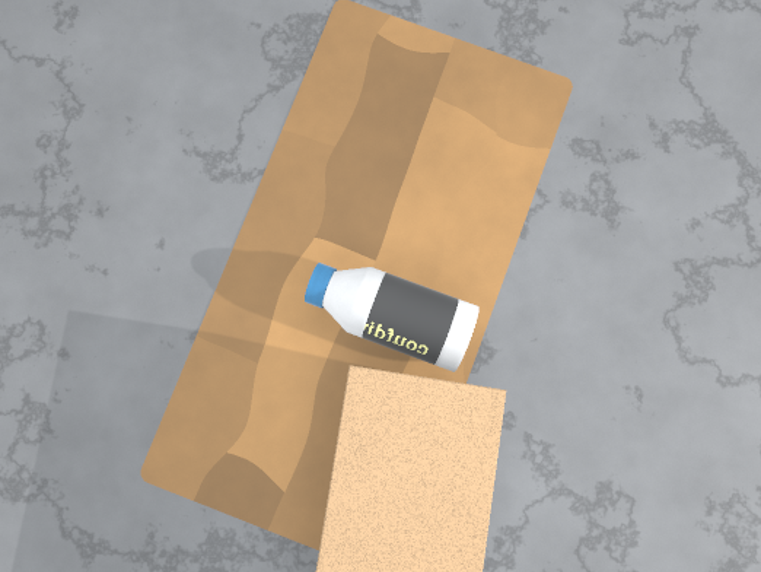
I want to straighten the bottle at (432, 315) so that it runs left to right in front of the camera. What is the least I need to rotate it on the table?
20 degrees

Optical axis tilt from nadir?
10 degrees

